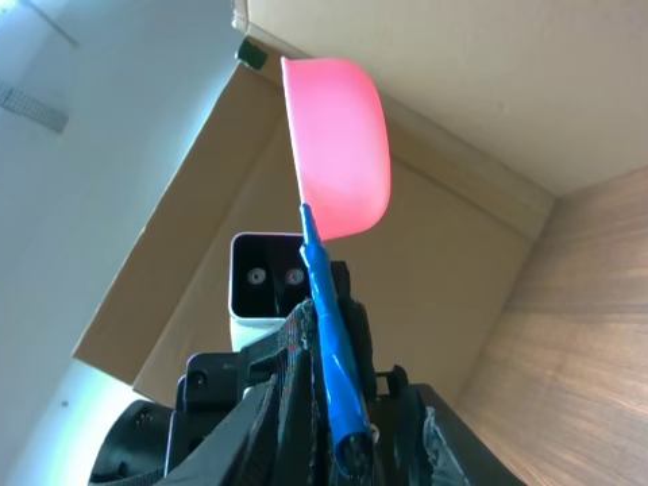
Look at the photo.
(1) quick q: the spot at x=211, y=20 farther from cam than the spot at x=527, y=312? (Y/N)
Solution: Y.
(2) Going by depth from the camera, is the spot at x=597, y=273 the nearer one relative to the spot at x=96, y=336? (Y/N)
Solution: Y.
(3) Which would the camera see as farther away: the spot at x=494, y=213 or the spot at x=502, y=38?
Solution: spot at x=494, y=213
